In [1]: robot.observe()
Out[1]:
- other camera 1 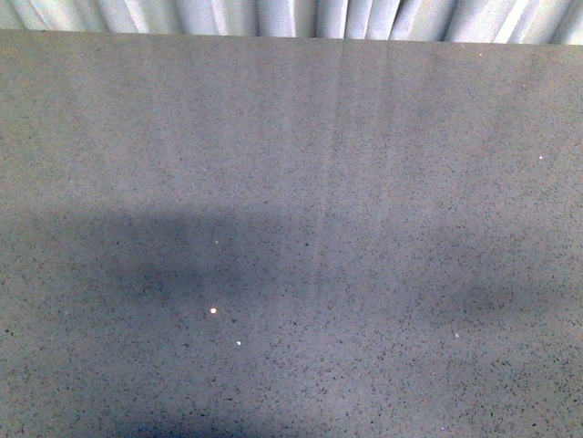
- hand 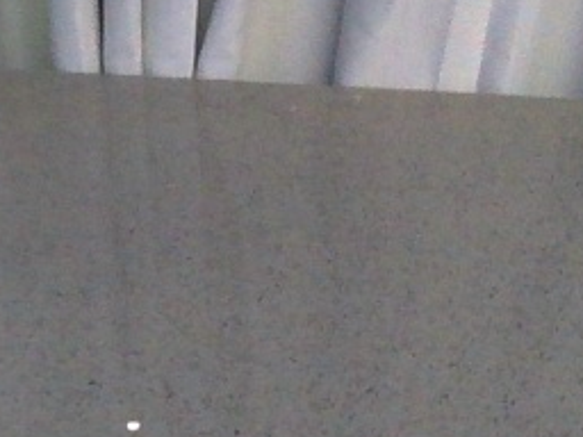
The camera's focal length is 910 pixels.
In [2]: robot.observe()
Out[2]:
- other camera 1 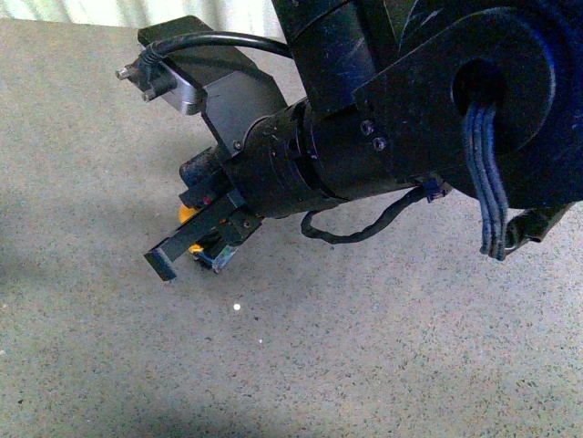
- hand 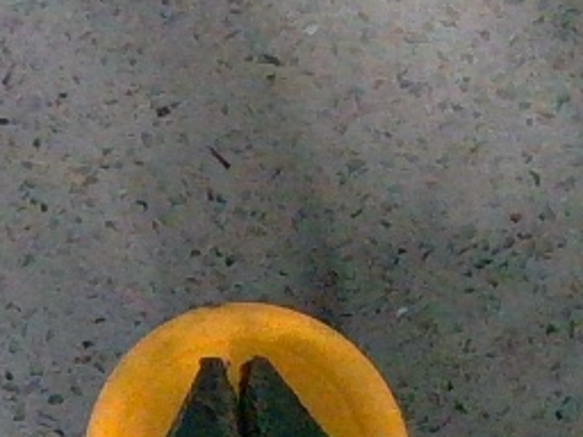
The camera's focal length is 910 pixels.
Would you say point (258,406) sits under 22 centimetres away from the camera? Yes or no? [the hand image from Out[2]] Yes
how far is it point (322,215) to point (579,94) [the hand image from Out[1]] My estimate is 26.0 centimetres.
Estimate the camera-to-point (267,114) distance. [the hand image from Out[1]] 63.4 centimetres.
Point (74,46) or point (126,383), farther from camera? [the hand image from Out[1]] Point (74,46) is further.
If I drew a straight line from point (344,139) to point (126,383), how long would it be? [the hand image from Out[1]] Close to 25.9 centimetres.
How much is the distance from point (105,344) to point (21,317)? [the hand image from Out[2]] They're about 1.9 centimetres apart.
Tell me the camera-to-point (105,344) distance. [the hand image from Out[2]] It's roughly 17.9 centimetres from the lens.
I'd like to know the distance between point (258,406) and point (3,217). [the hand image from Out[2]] Around 11.5 centimetres.
